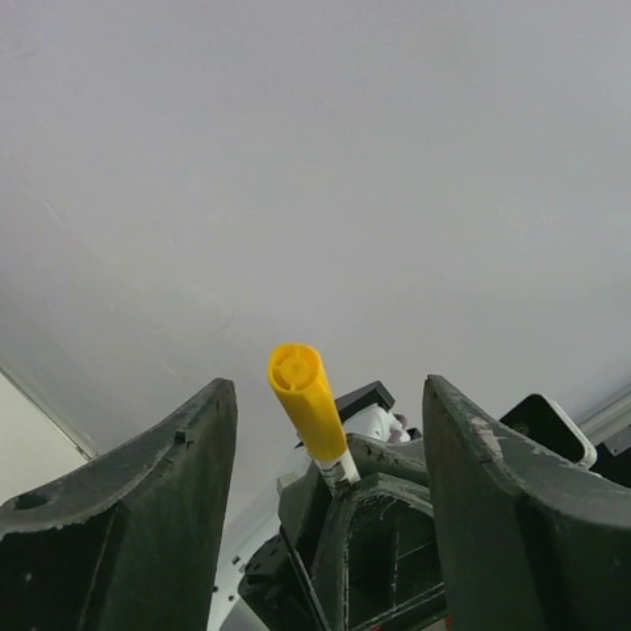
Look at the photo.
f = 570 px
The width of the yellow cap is 0.011m.
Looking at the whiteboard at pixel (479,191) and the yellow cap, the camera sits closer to the yellow cap.
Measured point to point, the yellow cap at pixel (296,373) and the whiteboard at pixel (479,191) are 0.606m apart.
